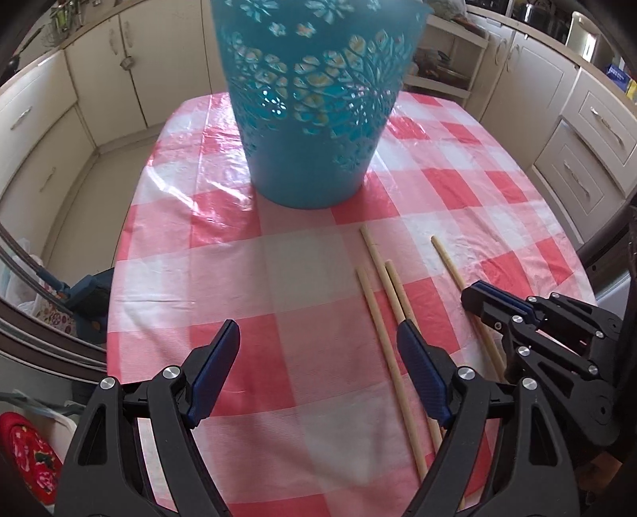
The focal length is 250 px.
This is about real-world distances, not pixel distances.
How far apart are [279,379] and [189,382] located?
0.202ft

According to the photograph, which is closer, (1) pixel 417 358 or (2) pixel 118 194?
(1) pixel 417 358

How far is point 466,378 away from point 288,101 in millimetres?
142

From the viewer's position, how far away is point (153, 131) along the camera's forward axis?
35.53 inches

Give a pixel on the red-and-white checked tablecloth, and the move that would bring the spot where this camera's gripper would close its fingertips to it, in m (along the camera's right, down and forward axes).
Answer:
(279, 326), offset (-0.022, 0.005, 0.007)

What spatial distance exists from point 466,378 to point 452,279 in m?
0.110

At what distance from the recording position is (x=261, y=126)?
4.89 inches

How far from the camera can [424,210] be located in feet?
0.640

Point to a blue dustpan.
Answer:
(88, 294)

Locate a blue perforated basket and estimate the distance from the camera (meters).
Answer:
(315,100), 0.102 meters

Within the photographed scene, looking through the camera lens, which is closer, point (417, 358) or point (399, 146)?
point (417, 358)

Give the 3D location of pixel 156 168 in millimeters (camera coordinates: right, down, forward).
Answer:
(-162, -91, 197)

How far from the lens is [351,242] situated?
172 millimetres

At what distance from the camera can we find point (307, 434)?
4.14 inches

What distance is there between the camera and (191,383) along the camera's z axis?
69 mm

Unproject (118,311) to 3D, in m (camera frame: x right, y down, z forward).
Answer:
(-0.138, 0.037, 0.126)

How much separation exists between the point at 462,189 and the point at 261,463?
0.283m

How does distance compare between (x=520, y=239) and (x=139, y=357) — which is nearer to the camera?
(x=139, y=357)

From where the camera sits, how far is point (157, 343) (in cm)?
12.1

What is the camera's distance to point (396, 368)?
0.127m
